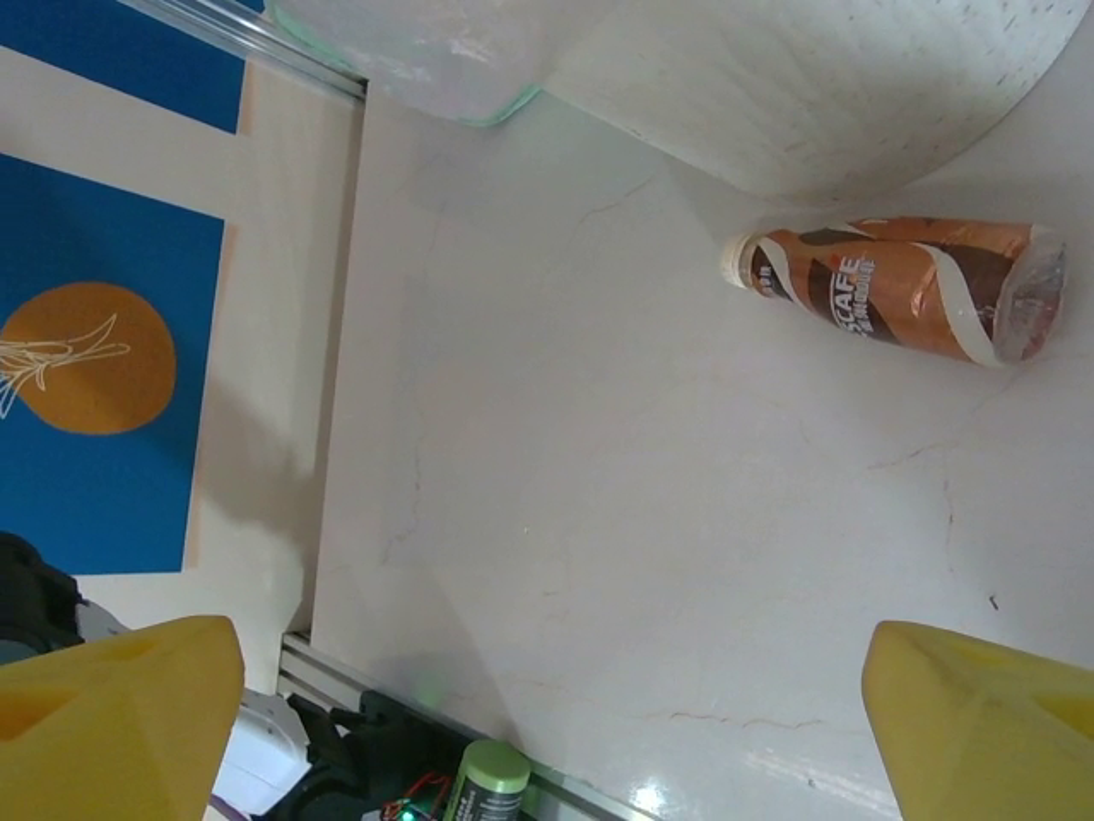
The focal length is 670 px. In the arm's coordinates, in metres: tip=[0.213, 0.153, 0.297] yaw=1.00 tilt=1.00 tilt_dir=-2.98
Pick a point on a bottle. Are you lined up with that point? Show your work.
Bottle: at (963, 289)
Spot straight below the gripper: (1031, 587)
Error right in the image ~ 0.005 m (measured parallel to the ground, though from here the point appears left of the landing spot)
Error up in the image ~ 0.116 m
Image right, in the arm's axes = (cos(yaw), sin(yaw)) = (cos(1.00), sin(1.00)) = (0.540, 0.841)
Image up, in the arm's axes = (-sin(yaw), cos(yaw)) = (-0.841, 0.540)
Move = error right * image right + error up * image up = 0.005 * (0.540, 0.841) + 0.116 * (-0.841, 0.540) = (-0.095, 0.067) m
Goal = tip + move = (0.213, 0.153) + (-0.095, 0.067) = (0.118, 0.220) m
Distance to move = sqrt((-0.095)**2 + 0.067**2) = 0.116 m
Lined up (within 0.02 m)? 0.116 >= 0.02, so no
